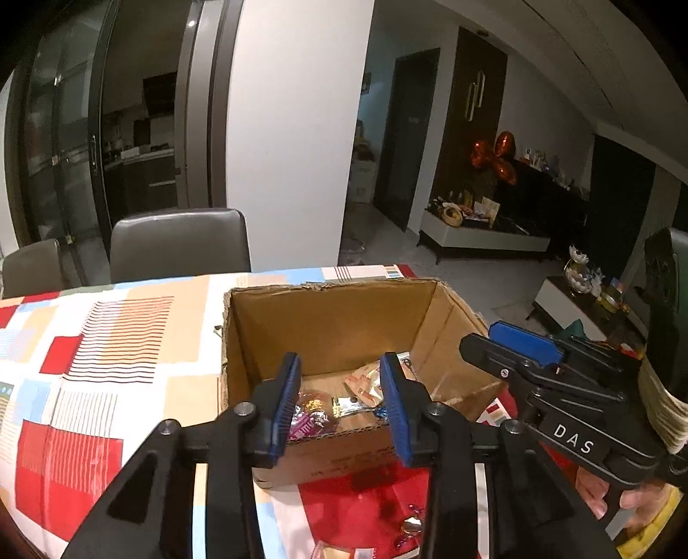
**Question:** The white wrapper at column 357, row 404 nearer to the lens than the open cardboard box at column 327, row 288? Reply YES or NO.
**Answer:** NO.

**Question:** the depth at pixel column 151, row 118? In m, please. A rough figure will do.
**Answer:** 2.18 meters.

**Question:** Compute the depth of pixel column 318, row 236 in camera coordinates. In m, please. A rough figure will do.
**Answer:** 1.40 meters.

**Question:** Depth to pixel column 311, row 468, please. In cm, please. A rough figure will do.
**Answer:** 18 centimeters.

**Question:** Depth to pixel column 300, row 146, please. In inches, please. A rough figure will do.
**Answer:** 42 inches.

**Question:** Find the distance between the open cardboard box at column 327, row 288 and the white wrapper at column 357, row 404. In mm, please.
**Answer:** 152 millimeters.

